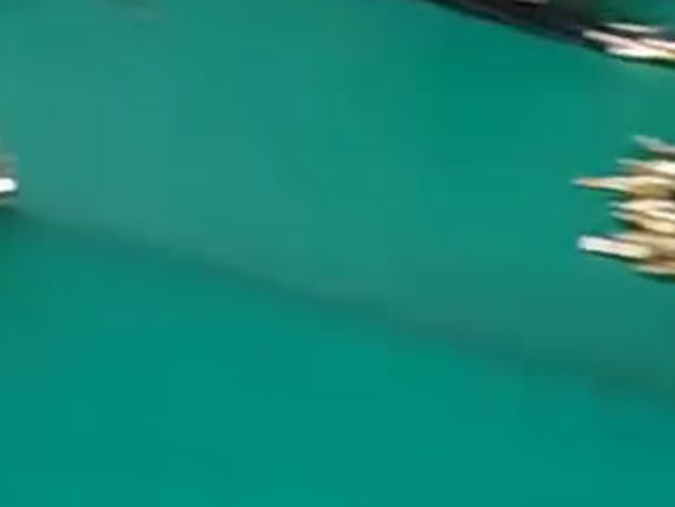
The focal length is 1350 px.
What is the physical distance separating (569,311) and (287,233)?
0.161 metres

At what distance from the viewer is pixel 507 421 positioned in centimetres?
73.1

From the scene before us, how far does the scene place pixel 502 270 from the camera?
76.3cm

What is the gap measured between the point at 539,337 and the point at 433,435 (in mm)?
81

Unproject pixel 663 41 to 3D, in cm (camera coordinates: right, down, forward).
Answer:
(25.8, -16.9, 106.2)

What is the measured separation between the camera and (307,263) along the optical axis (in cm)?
73.4

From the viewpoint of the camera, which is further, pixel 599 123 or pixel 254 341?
pixel 599 123

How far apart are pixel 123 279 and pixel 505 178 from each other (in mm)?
240

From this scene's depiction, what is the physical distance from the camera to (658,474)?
71.8 centimetres

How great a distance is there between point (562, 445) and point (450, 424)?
0.063 m

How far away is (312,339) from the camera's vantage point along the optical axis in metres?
0.725

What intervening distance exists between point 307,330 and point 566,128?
28.2 cm

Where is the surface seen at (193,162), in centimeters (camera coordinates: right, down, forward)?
(-7.4, -4.8, 74.2)

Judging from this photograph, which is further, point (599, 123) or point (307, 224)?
point (599, 123)

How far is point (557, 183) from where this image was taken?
0.848 m

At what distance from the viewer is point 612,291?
2.476 ft

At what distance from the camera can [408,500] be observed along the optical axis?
2.364ft

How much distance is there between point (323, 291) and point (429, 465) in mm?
109

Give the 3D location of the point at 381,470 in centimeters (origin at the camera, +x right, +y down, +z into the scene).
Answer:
(2.4, 11.6, 72.2)

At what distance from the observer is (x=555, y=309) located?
749mm

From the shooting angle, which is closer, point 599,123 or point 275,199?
point 275,199
